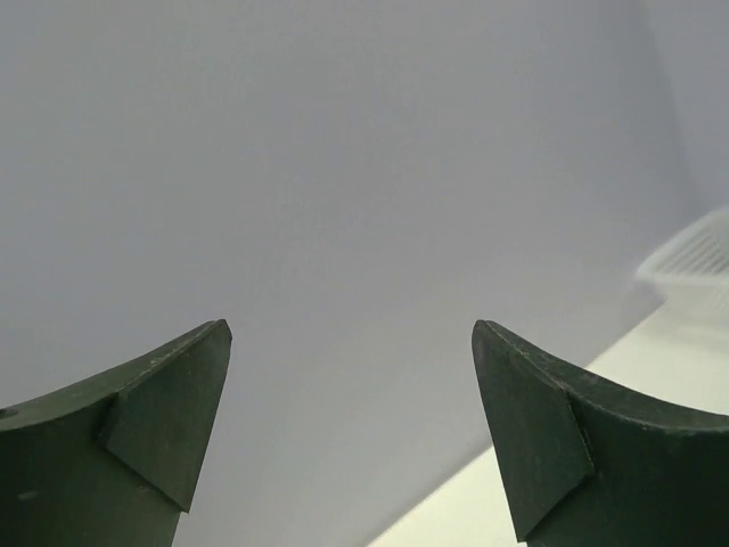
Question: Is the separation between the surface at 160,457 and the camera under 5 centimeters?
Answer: no

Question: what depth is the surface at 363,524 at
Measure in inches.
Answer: Roughly 24.0 inches.

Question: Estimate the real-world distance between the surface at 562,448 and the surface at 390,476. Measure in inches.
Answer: Roughly 23.1 inches.

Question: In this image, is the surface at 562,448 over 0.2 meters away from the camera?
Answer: no

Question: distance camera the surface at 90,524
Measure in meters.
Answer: 0.078 meters from the camera.

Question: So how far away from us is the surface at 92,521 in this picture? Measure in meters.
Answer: It's about 0.078 meters away.

